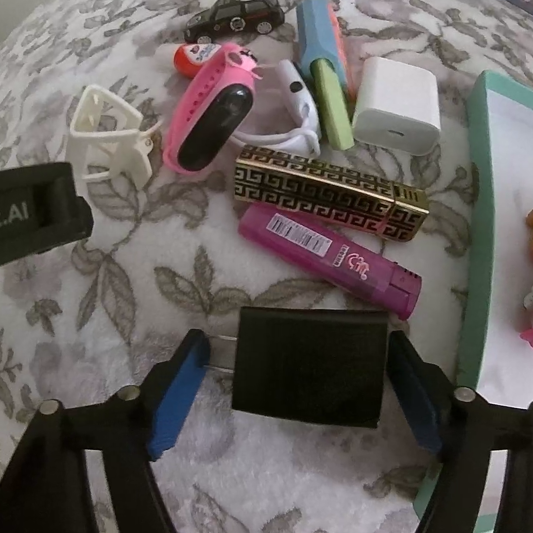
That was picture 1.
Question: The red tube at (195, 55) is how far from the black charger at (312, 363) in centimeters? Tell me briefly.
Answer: About 17.3 cm, straight-line.

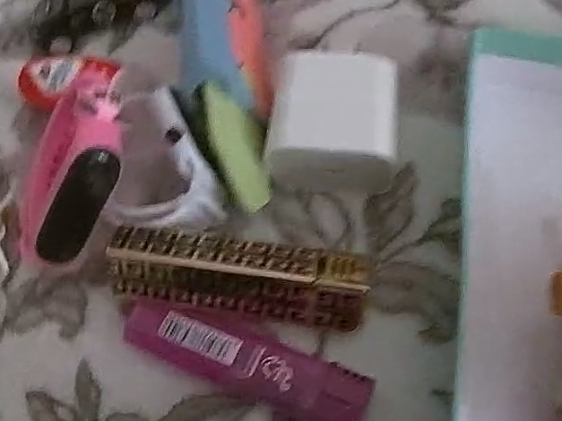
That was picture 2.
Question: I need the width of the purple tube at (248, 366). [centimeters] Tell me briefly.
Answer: I'd estimate 2.3 cm.

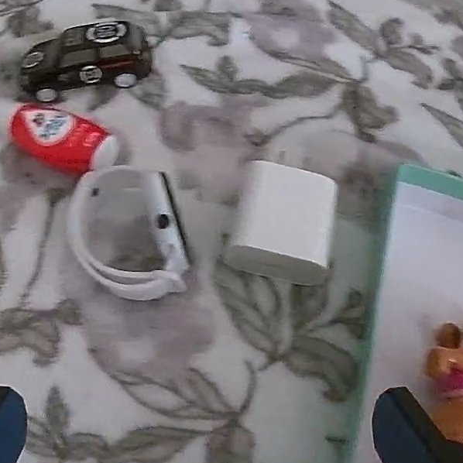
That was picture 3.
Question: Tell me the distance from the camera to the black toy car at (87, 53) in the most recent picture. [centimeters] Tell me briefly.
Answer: The depth is 22.2 cm.

